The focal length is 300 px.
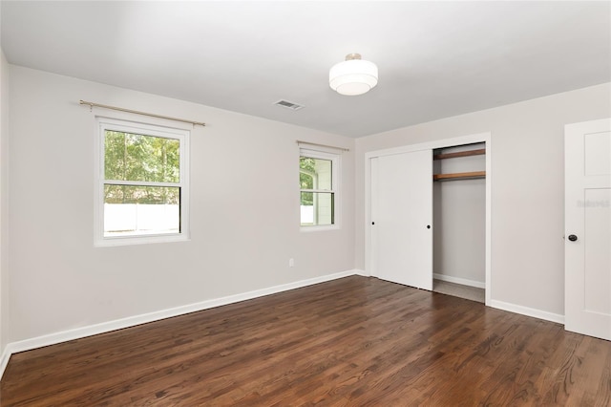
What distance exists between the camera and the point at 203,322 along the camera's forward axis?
331 cm

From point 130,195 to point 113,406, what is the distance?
208cm

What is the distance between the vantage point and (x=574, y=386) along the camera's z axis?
7.02 feet

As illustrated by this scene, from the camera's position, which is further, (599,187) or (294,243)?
(294,243)

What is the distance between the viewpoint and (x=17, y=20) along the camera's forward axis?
2.02m

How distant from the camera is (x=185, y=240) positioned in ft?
11.8

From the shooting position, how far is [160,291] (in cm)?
341

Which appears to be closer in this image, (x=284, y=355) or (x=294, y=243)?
(x=284, y=355)

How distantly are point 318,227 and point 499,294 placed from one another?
2669 millimetres

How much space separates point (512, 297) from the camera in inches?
144

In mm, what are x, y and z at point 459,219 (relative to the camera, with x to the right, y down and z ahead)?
(2495, 255, 4852)

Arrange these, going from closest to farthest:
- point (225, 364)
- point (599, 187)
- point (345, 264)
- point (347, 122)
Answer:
point (225, 364)
point (599, 187)
point (347, 122)
point (345, 264)

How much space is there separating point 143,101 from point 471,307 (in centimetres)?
459

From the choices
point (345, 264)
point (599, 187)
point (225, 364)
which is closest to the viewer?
point (225, 364)

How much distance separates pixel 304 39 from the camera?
221 centimetres

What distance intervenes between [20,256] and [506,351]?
172 inches

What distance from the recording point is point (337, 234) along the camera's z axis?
525 centimetres

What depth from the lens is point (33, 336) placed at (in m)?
2.70

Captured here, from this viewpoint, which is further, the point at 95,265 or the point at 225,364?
the point at 95,265

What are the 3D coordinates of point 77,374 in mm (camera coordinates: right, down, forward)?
(-1733, 1304, 2281)

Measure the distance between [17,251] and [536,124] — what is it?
5454mm

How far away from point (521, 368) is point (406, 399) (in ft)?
3.63

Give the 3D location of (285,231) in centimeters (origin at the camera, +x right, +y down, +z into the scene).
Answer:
(-30, 43, 455)
